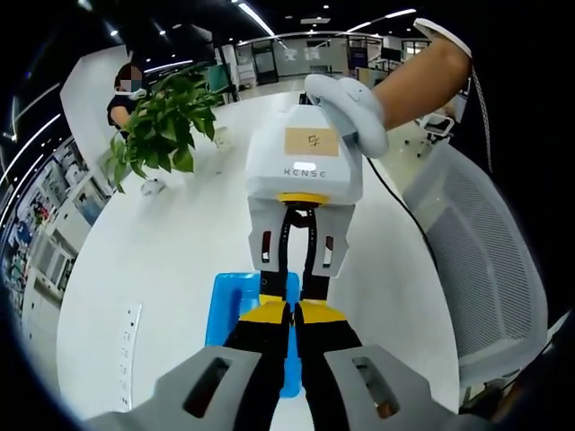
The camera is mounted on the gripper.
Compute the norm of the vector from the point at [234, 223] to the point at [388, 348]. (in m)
0.373 m.
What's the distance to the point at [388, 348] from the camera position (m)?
0.192 m.
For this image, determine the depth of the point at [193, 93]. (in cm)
38.5 cm.
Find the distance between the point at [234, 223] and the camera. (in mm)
397 mm.
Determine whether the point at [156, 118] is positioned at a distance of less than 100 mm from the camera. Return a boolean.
False
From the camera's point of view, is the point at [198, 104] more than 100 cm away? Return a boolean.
False
